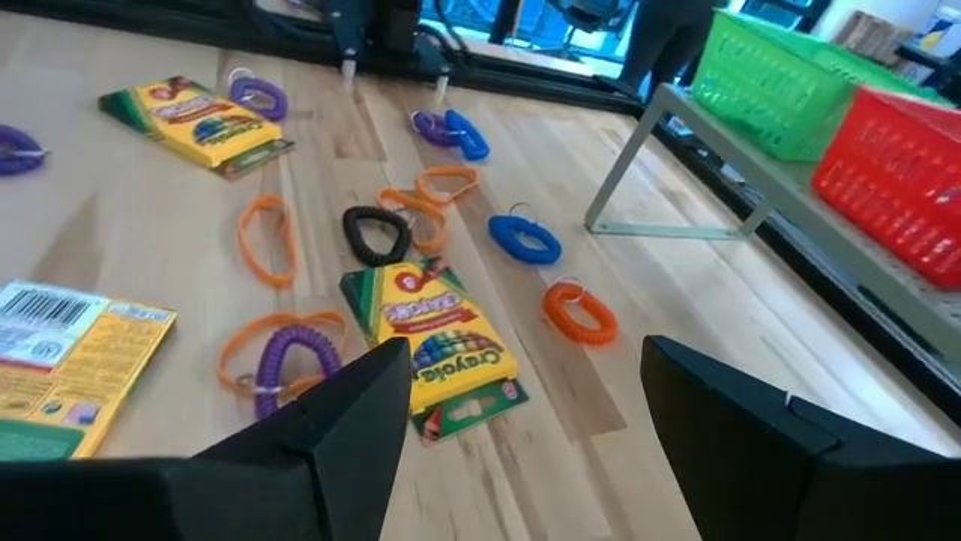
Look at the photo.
Query: Does the robot need to move its hand up or down, as its camera sees things, to point at the purple coil at (248, 87)?
Result: up
Query: Find the left/right offset of the orange coil at (565, 293) relative to the tips of the gripper. (Unit: cm) Number only. Positive means right.
Result: 4.5
Query: Relative to the gripper, is the red basket at (886, 179) on the left? Write 1 for yes and 0 for no.
Result: 0
Query: Tell me whether the jaws would still fall short of the orange coil at (565, 293) once pushed 10 cm along their axis. Write 1 for yes and 0 for no.
Result: 1
Query: From the fingertips, how far forward (along the gripper axis) is the purple coil at (248, 87) (cm)? Number only.
Result: 36.0
Query: gripper pushed 10 cm where it points... still short of the red basket at (886, 179)? Write 1 for yes and 0 for no.
Result: 1
Query: Which direction, left or right, aligns the end effector with the purple coil at (248, 87)?
Result: left
